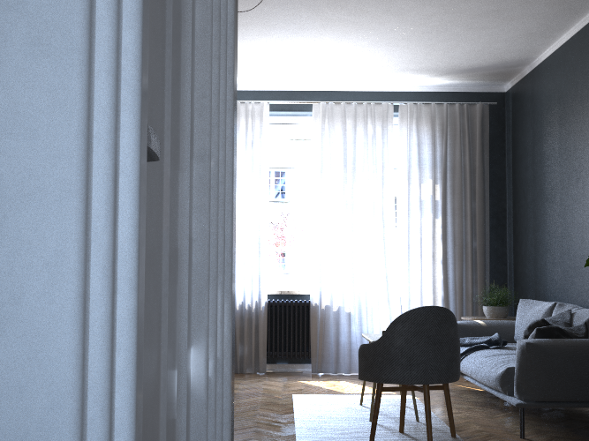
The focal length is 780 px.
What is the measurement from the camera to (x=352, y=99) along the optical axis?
829 cm

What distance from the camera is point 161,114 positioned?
1.21 meters

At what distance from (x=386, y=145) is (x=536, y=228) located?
174 centimetres

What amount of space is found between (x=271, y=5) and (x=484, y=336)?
10.8 feet

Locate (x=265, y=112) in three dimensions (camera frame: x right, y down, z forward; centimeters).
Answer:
(-30, -111, 807)

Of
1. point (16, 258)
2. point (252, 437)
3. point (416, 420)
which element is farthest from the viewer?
point (416, 420)

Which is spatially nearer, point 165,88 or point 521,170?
point 165,88

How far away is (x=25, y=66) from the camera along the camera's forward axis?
0.47 m

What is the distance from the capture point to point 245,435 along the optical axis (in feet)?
15.7

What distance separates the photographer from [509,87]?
8150 millimetres

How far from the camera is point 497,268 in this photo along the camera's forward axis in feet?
26.8

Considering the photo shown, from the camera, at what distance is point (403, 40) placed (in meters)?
6.70

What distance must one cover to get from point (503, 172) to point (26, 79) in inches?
321

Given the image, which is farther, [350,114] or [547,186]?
[350,114]

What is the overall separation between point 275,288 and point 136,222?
764cm

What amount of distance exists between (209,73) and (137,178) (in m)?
0.96

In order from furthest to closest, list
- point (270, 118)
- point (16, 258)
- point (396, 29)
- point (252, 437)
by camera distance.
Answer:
point (270, 118) → point (396, 29) → point (252, 437) → point (16, 258)

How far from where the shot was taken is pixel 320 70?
25.2ft

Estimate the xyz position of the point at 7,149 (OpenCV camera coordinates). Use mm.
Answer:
(-172, -43, 468)

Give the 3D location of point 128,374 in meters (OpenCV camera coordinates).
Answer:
(-0.10, 0.10, 0.49)

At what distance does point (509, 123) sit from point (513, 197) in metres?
0.79

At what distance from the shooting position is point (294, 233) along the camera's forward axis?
27.5 feet

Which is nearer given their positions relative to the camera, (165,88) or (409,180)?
(165,88)
